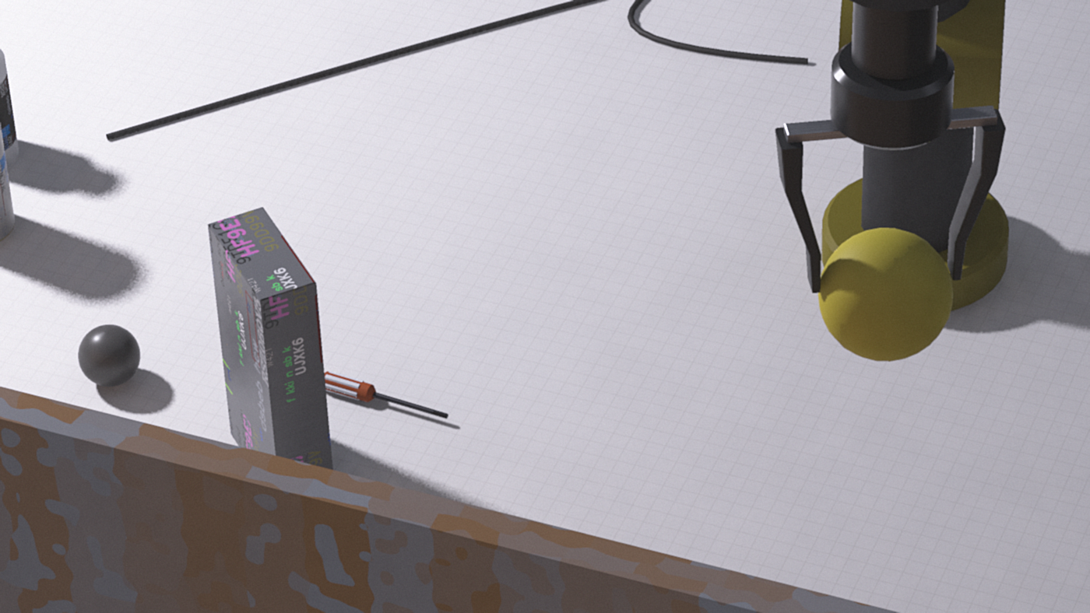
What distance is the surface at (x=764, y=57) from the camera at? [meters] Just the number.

2.95

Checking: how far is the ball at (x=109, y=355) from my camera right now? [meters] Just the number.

2.65

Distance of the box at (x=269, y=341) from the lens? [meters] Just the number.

2.49

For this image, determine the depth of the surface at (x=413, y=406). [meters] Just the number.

2.65

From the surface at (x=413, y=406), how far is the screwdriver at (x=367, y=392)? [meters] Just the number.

0.03

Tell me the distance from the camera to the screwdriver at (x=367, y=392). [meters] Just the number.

2.65

